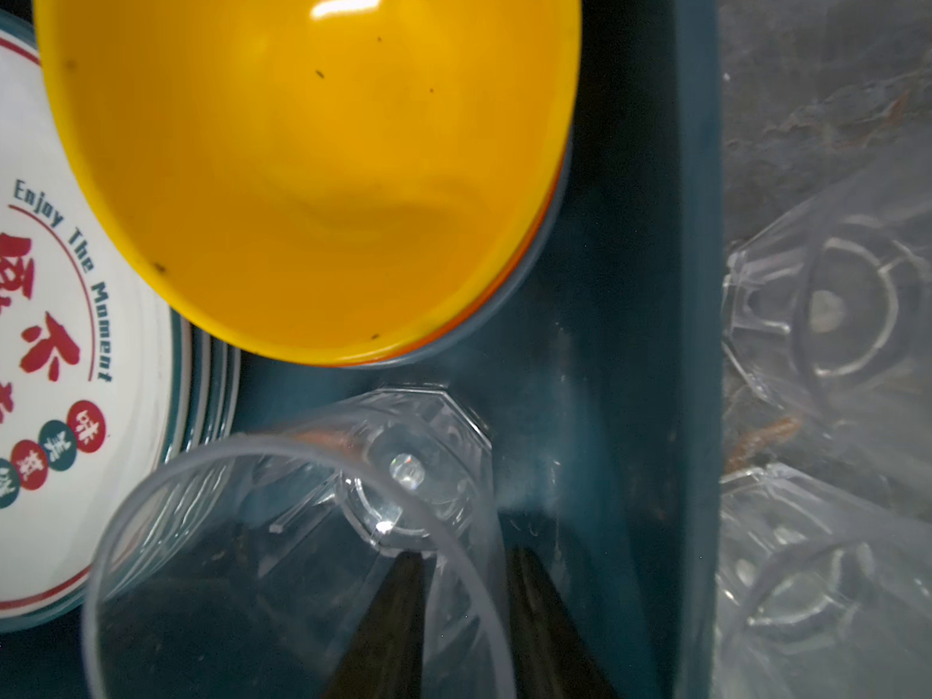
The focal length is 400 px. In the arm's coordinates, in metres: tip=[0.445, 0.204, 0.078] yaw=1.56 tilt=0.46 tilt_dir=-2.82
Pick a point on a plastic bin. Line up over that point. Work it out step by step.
Plastic bin: at (589, 374)
Spot straight below the gripper: (483, 474)
Offset right in the picture: about 0.037 m
Offset up in the picture: about 0.038 m
Picture right, in the arm's axes = (cos(yaw), sin(yaw)) = (cos(1.56), sin(1.56)) = (0.011, 1.000)
Picture up, in the arm's axes = (-sin(yaw), cos(yaw)) = (-1.000, 0.011)
Move = offset right * picture right + offset up * picture up = 0.037 * (0.011, 1.000) + 0.038 * (-1.000, 0.011) = (-0.038, 0.037) m
Goal = tip + move = (0.445, 0.204) + (-0.038, 0.037) = (0.407, 0.241) m
Length of the move = sqrt((-0.038)^2 + 0.037^2) = 0.053 m
Lined up to begin with (within 0.02 m)? 0.053 >= 0.02, so no
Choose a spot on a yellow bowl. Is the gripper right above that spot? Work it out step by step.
Yellow bowl: at (312, 141)
Spot straight below the gripper: (483, 474)
Offset right in the picture: about -0.044 m
Offset up in the picture: about 0.103 m
Picture right, in the arm's axes = (cos(yaw), sin(yaw)) = (cos(1.56), sin(1.56)) = (0.011, 1.000)
Picture up, in the arm's axes = (-sin(yaw), cos(yaw)) = (-1.000, 0.011)
Move = offset right * picture right + offset up * picture up = -0.044 * (0.011, 1.000) + 0.103 * (-1.000, 0.011) = (-0.103, -0.043) m
Goal = tip + move = (0.445, 0.204) + (-0.103, -0.043) = (0.342, 0.161) m
Length of the move = sqrt((-0.103)^2 + (-0.043)^2) = 0.112 m
Lined up (within 0.02 m)? 0.112 >= 0.02, so no
